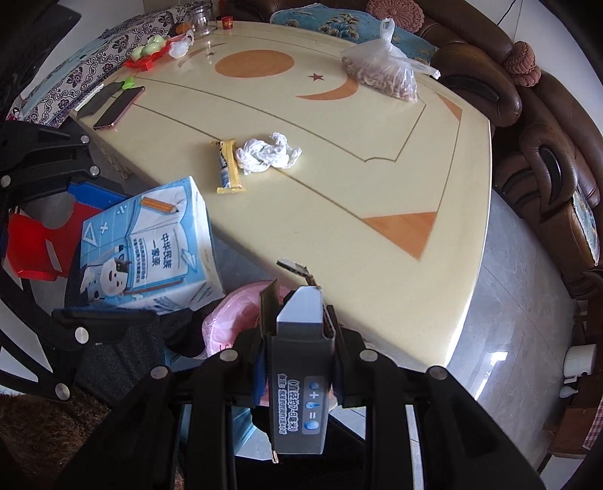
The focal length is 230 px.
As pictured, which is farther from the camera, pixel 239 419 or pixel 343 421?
pixel 343 421

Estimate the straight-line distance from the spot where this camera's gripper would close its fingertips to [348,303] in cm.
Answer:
14.9

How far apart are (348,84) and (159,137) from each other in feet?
1.352

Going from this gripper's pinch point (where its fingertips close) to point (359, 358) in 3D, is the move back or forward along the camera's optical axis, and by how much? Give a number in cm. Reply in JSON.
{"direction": "back", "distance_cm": 5.4}

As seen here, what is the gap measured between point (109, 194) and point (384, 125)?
441 mm

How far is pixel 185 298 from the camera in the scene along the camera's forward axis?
103mm

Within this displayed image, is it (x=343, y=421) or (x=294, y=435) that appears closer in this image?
(x=294, y=435)

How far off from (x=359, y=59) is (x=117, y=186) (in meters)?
0.564

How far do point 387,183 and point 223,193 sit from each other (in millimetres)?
242

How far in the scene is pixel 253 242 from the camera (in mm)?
281

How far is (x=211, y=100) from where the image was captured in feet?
1.211

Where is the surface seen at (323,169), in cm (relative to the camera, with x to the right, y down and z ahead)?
(3.7, -12.4, 32.2)

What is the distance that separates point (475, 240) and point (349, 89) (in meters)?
0.398

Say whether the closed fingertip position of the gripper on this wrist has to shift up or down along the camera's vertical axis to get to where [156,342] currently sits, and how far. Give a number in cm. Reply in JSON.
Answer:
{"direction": "down", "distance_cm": 11.3}

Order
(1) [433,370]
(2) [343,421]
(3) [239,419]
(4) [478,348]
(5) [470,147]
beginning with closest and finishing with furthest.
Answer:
(1) [433,370], (5) [470,147], (3) [239,419], (2) [343,421], (4) [478,348]

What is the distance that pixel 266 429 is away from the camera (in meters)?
0.435

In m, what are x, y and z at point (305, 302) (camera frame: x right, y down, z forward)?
(0.002, 0.017, 0.079)

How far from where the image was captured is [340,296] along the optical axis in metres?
0.266

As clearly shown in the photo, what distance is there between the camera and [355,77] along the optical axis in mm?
418

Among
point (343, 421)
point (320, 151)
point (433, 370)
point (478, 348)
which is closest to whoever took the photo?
point (433, 370)

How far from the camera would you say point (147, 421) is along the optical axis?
0.139ft

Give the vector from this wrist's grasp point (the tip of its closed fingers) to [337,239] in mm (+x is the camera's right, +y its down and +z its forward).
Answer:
(48, -55, 160)

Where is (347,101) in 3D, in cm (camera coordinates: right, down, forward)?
(9.8, -30.7, 38.6)

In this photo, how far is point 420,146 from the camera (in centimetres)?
36.3

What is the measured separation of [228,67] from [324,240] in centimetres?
51.5

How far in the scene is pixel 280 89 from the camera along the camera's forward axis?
387 mm
